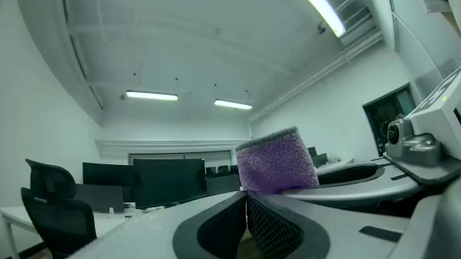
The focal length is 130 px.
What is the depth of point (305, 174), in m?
0.098
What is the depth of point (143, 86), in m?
2.936
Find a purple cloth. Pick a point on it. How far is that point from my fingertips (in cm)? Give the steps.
Where the fingertips would meet: pixel (251, 186), depth: about 11.0 cm
Purple cloth: pixel (274, 162), depth: about 10.3 cm
Ahead = object depth - fingertip depth = 10.3 - 11.0 = -0.7 cm
Right of the fingertips: about 1.9 cm
Down from the fingertips: about -2.4 cm
Straight-line distance = sqrt(ahead^2 + right^2 + down^2) = sqrt((-0.7)^2 + 1.9^2 + (-2.4)^2) = 3.1 cm
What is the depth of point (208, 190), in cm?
124.7
